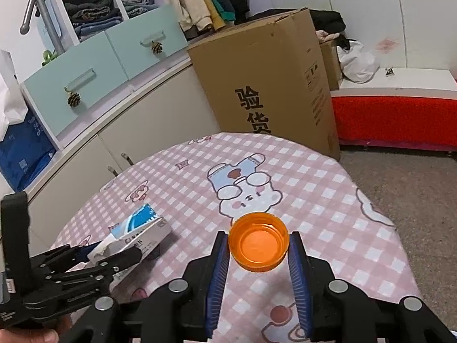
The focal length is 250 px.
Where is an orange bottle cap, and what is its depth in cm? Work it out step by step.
Position in the image: (259, 241)
Edge pixels: (258, 211), (258, 272)
Size in the image = 272 - 211 = 61 px
True size ~ 3.0 cm
Depth = focal length * true size / size in the image = 250 * 3.0 / 61 = 12.3 cm
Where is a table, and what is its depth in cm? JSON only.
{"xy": [297, 186], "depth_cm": 27.9}
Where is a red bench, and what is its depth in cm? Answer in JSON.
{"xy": [398, 117], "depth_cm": 104.4}
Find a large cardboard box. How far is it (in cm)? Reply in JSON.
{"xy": [269, 82], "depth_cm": 86.0}
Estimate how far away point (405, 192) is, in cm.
102.2
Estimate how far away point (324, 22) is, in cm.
102.2
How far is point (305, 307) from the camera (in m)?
0.074
